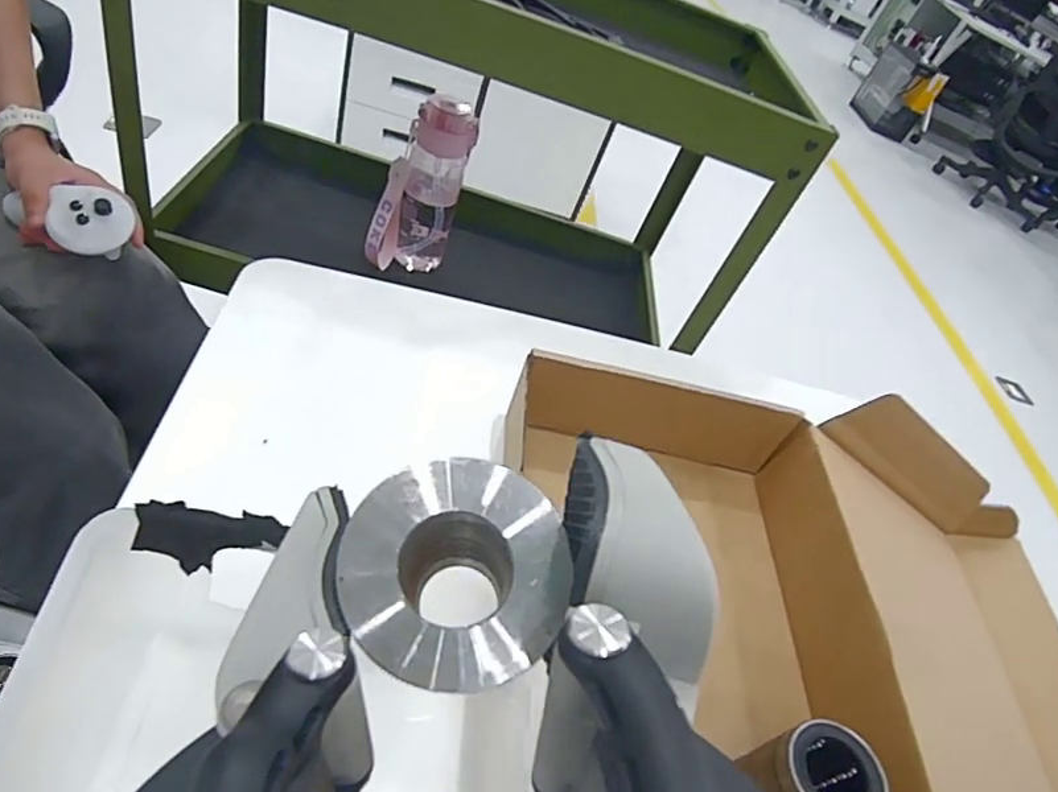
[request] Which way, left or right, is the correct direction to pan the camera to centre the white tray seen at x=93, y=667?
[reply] Left.
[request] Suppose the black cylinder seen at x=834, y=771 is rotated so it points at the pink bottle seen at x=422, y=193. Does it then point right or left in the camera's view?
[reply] Left.
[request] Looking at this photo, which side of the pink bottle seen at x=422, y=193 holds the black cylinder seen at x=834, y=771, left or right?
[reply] Right.
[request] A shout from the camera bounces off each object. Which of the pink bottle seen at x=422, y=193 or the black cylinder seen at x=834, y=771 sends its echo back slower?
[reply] The pink bottle.
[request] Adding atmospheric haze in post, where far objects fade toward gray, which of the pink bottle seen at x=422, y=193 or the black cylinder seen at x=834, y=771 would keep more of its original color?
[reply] The black cylinder.
